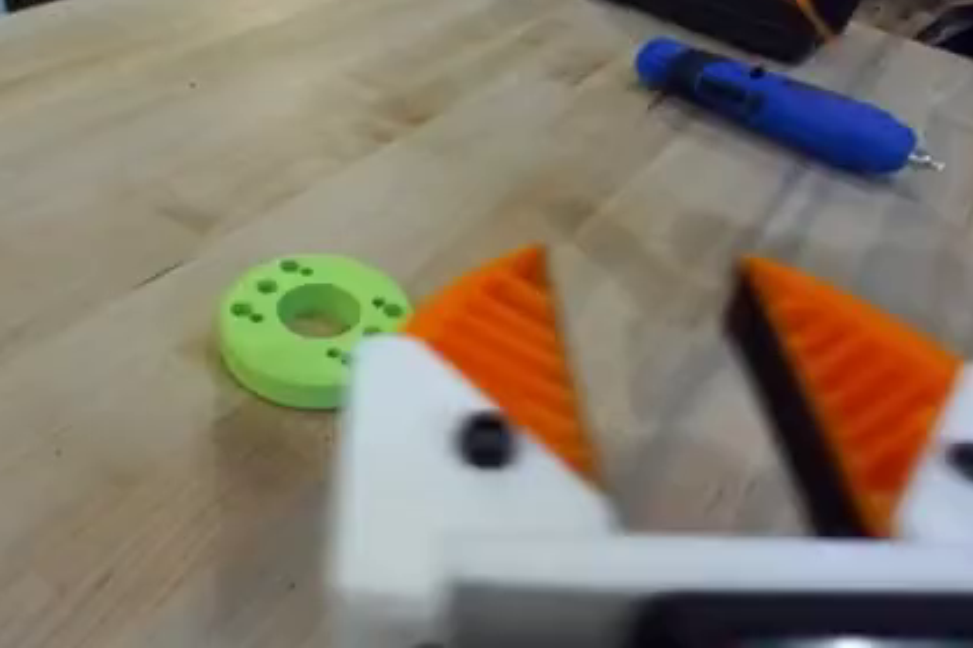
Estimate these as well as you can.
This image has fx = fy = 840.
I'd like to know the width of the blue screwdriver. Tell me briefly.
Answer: Just about 4.8 cm.
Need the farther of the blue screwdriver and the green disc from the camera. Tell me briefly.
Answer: I'd go with the blue screwdriver.
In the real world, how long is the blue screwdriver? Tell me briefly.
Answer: Looks like 20.4 cm.
